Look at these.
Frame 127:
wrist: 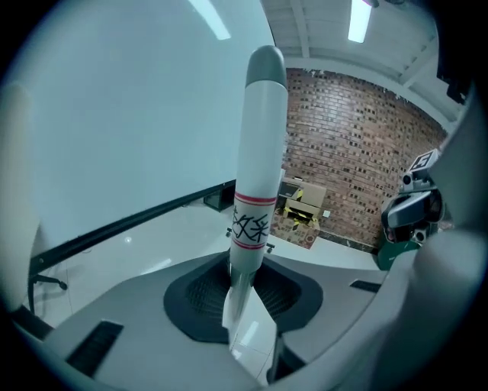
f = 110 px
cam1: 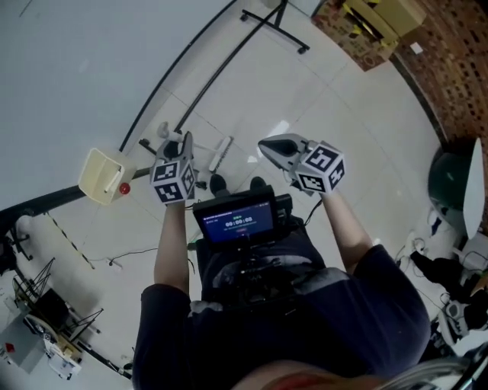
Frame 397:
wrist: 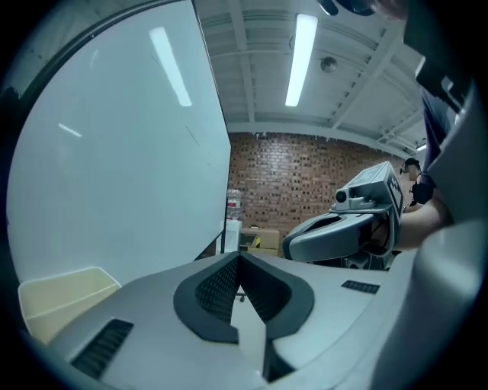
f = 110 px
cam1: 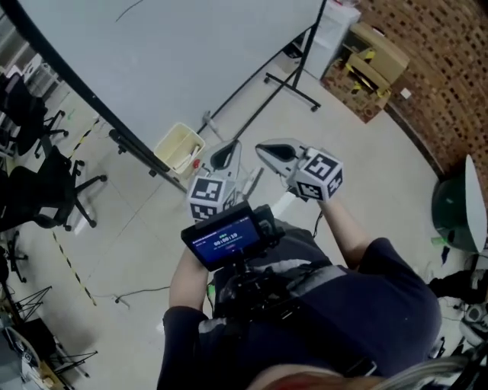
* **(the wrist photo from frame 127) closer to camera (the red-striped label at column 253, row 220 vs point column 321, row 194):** The red-striped label at column 253, row 220.
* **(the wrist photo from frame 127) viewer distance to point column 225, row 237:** 1.3 m.
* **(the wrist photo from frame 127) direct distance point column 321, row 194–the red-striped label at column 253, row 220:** 1.4 m.
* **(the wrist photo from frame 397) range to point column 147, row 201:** 0.2 m.
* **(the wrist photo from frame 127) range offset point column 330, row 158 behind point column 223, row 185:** 0.9 m.
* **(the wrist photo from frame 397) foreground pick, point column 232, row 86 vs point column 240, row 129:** Point column 232, row 86.
